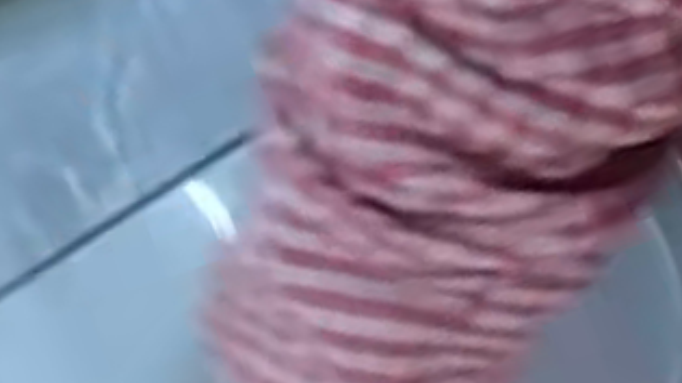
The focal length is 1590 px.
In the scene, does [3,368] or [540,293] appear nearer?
[540,293]

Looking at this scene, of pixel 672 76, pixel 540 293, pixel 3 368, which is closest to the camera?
pixel 672 76

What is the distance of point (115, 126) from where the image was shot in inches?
22.93

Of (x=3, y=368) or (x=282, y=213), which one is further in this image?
(x=3, y=368)

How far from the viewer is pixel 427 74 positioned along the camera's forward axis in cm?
34.5

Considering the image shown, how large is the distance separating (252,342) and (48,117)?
8.43 inches

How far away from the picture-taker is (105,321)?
57.9cm

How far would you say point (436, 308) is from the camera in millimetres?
384

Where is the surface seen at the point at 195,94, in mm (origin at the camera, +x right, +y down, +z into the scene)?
(-54, -36, 585)

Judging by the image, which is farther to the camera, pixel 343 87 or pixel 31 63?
pixel 31 63

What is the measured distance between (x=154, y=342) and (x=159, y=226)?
0.045 meters

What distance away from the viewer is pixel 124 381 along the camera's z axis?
585 mm

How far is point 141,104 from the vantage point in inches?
23.01

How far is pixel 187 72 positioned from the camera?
23.11 inches

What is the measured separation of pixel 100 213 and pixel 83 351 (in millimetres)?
52

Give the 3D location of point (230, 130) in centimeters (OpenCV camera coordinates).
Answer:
(-4.1, -2.2, 58.2)

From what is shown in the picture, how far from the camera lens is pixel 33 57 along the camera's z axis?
0.588 meters

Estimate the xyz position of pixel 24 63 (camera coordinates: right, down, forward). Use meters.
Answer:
(-0.118, -0.048, 0.588)

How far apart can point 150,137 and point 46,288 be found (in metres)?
0.067

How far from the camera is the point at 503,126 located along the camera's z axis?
0.350 metres

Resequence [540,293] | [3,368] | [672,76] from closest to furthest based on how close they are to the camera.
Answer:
[672,76] < [540,293] < [3,368]

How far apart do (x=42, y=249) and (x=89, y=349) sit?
4.2cm
